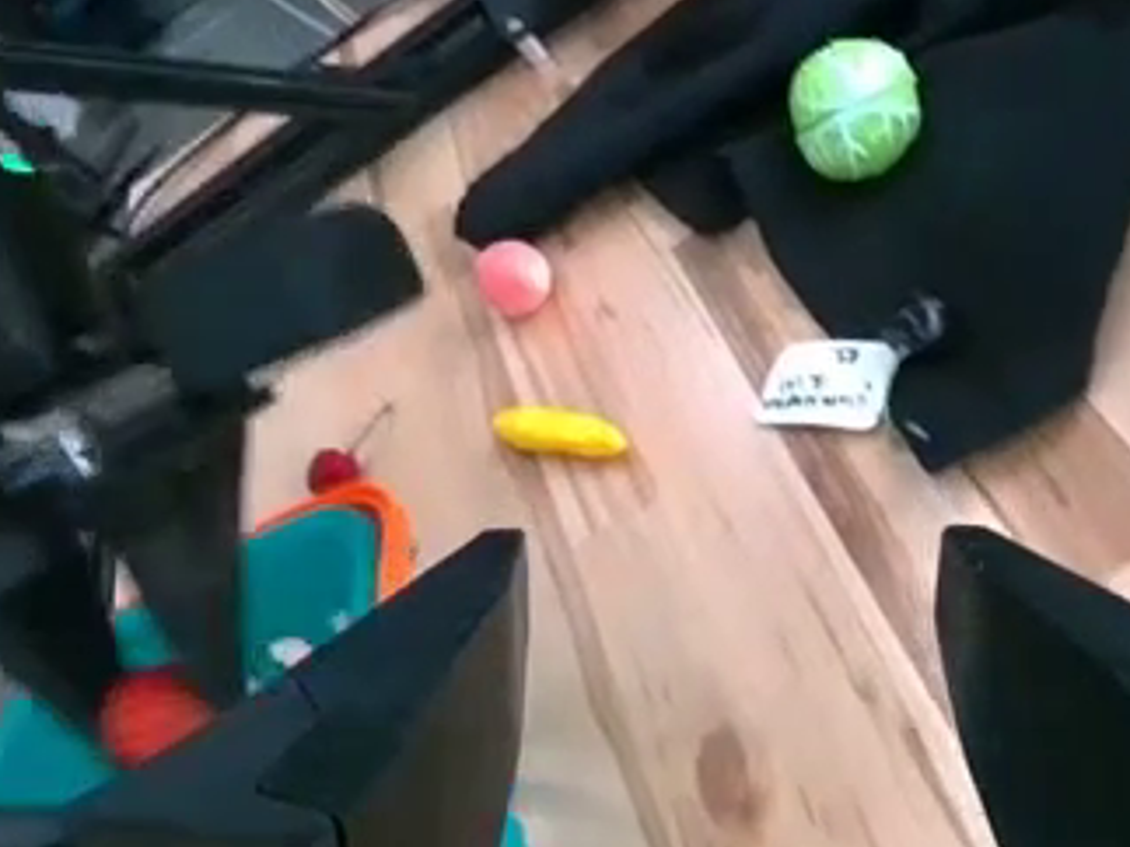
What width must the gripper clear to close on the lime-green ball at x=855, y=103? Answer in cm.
4.8 cm wide.

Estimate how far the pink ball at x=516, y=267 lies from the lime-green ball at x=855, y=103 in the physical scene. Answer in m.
0.164 m or so.

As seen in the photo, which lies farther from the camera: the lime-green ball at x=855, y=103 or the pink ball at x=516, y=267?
The pink ball, I'd say.

